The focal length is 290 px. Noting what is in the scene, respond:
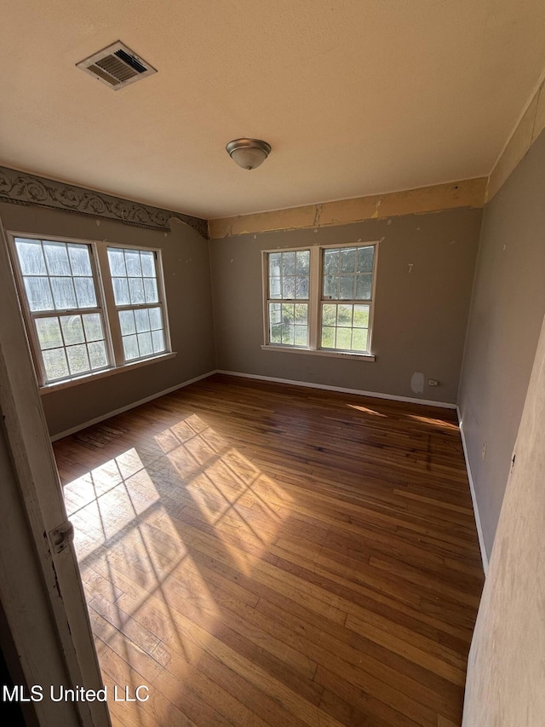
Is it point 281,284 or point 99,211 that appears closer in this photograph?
point 99,211

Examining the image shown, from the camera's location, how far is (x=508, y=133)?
2025 mm

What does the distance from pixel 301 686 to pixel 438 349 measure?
331cm

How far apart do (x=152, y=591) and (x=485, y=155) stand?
3.86 m

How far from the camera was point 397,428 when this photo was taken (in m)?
3.14

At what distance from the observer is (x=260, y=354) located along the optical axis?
475 centimetres

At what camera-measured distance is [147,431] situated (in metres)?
3.21

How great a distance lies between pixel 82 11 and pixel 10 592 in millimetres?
1826

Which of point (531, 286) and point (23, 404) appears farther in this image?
point (531, 286)

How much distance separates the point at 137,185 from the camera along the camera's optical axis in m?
3.01

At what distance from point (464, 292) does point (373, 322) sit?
3.34 ft

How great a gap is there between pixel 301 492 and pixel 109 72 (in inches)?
106

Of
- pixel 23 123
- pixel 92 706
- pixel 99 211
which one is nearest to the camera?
pixel 92 706

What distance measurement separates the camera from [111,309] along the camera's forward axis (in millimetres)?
3414

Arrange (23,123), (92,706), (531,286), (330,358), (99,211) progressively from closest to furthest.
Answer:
(92,706)
(531,286)
(23,123)
(99,211)
(330,358)

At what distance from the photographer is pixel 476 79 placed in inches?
59.0

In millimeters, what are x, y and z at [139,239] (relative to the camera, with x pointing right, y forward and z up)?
(-1649, 3617, 1538)

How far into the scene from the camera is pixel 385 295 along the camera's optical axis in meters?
3.64

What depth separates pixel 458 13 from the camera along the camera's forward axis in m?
1.14

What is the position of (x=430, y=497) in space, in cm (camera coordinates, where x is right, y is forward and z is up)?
(116, 214, -98)

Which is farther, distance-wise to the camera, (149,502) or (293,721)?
(149,502)

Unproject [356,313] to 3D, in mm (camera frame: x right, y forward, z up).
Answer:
(1123, 3914, 673)

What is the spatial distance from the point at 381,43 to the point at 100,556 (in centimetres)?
297
